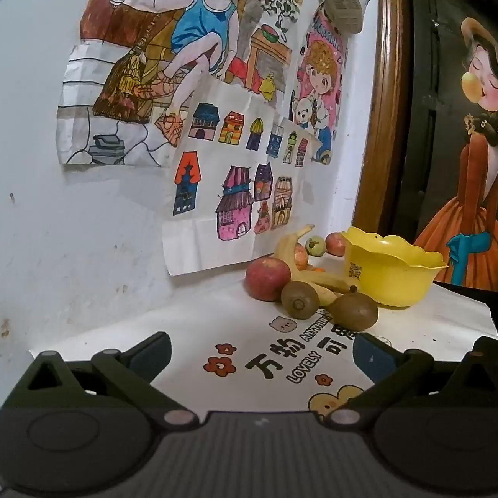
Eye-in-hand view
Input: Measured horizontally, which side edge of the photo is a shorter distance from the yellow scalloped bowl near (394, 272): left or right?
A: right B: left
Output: A
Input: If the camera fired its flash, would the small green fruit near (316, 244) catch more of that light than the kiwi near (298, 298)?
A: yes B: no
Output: B
